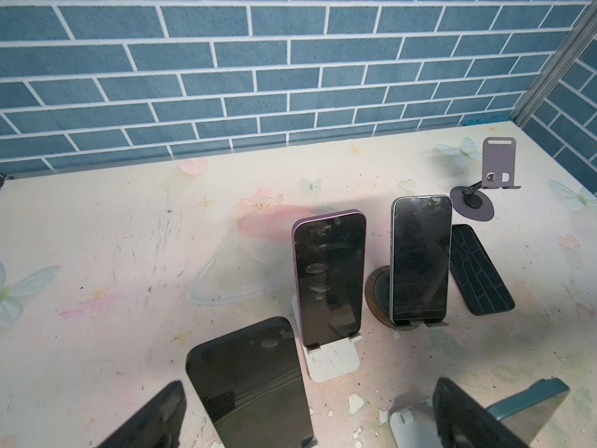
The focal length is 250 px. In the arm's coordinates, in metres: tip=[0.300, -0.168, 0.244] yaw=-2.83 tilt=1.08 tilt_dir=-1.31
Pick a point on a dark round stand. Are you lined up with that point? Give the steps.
Dark round stand: at (377, 280)
Going straight down, the gripper lands at: (293, 406)
Gap right in the picture: about 0.123 m
Gap up in the picture: about 0.151 m
Picture right, in the arm's axes = (cos(yaw), sin(yaw)) = (cos(-2.83), sin(-2.83)) = (-0.952, -0.307)
Picture up, in the arm's axes = (-sin(yaw), cos(yaw)) = (0.307, -0.952)
Move = gap right * picture right + gap up * picture up = 0.123 * (-0.952, -0.307) + 0.151 * (0.307, -0.952) = (-0.071, -0.182) m
Target = tip + move = (0.300, -0.168) + (-0.071, -0.182) = (0.229, -0.350) m
Length of the move = sqrt((-0.071)^2 + (-0.182)^2) = 0.195 m
Lined up (within 0.02 m)? 0.195 >= 0.02, so no
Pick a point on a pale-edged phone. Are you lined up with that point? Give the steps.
Pale-edged phone: at (419, 213)
Going straight down, the gripper lands at: (293, 406)
Gap right in the picture: about 0.137 m
Gap up in the picture: about 0.172 m
Picture right, in the arm's axes = (cos(yaw), sin(yaw)) = (cos(-2.83), sin(-2.83)) = (-0.952, -0.307)
Picture up, in the arm's axes = (-sin(yaw), cos(yaw)) = (0.307, -0.952)
Move = gap right * picture right + gap up * picture up = 0.137 * (-0.952, -0.307) + 0.172 * (0.307, -0.952) = (-0.078, -0.206) m
Target = tip + move = (0.300, -0.168) + (-0.078, -0.206) = (0.222, -0.374) m
Length of the move = sqrt((-0.078)^2 + (-0.206)^2) = 0.220 m
Lined up (within 0.02 m)? 0.220 >= 0.02, so no
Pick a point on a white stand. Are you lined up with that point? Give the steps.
White stand: at (333, 360)
Going straight down, the gripper lands at: (293, 406)
Gap right in the picture: about 0.052 m
Gap up in the picture: about 0.050 m
Picture right, in the arm's axes = (cos(yaw), sin(yaw)) = (cos(-2.83), sin(-2.83)) = (-0.952, -0.307)
Picture up, in the arm's axes = (-sin(yaw), cos(yaw)) = (0.307, -0.952)
Move = gap right * picture right + gap up * picture up = 0.052 * (-0.952, -0.307) + 0.050 * (0.307, -0.952) = (-0.034, -0.064) m
Target = tip + move = (0.300, -0.168) + (-0.034, -0.064) = (0.266, -0.232) m
Length of the move = sqrt((-0.034)^2 + (-0.064)^2) = 0.072 m
Lined up (within 0.02 m)? 0.072 >= 0.02, so no
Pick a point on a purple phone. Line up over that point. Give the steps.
Purple phone: at (328, 237)
Going straight down, the gripper lands at: (293, 406)
Gap right in the picture: about 0.024 m
Gap up in the picture: about 0.118 m
Picture right, in the arm's axes = (cos(yaw), sin(yaw)) = (cos(-2.83), sin(-2.83)) = (-0.952, -0.307)
Picture up, in the arm's axes = (-sin(yaw), cos(yaw)) = (0.307, -0.952)
Move = gap right * picture right + gap up * picture up = 0.024 * (-0.952, -0.307) + 0.118 * (0.307, -0.952) = (0.013, -0.120) m
Target = tip + move = (0.300, -0.168) + (0.013, -0.120) = (0.313, -0.288) m
Length of the move = sqrt(0.013^2 + (-0.120)^2) = 0.121 m
Lined up before the move (within 0.02 m)? 0.121 >= 0.02, so no
